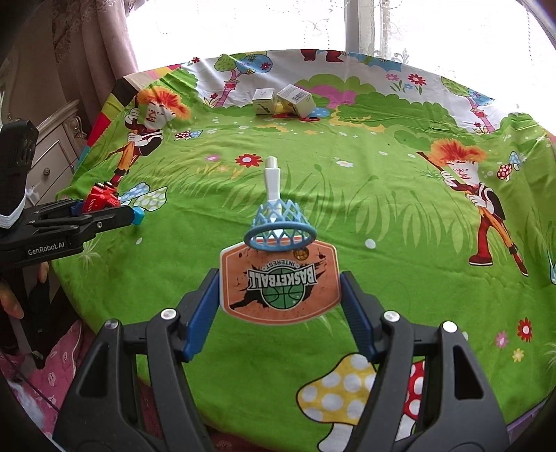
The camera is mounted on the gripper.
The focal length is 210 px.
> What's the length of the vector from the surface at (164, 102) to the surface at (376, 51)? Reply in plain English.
The surface at (164, 102) and the surface at (376, 51) are 50.2 centimeters apart.
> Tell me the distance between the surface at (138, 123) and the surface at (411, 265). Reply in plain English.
The surface at (138, 123) and the surface at (411, 265) sit about 50.1 centimeters from each other.
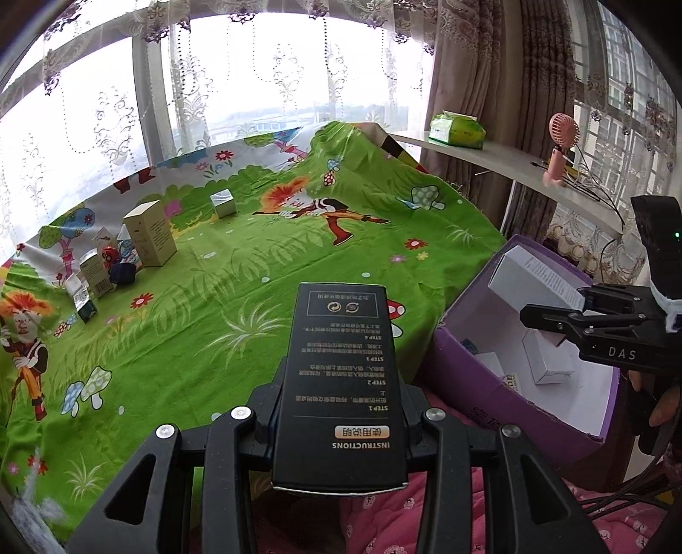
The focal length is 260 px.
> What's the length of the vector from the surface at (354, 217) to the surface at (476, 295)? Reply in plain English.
The surface at (354, 217) and the surface at (476, 295) are 23.6 centimeters apart.
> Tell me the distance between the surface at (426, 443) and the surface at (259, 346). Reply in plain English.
The surface at (426, 443) and the surface at (259, 346) sit about 20.2 centimeters from each other.
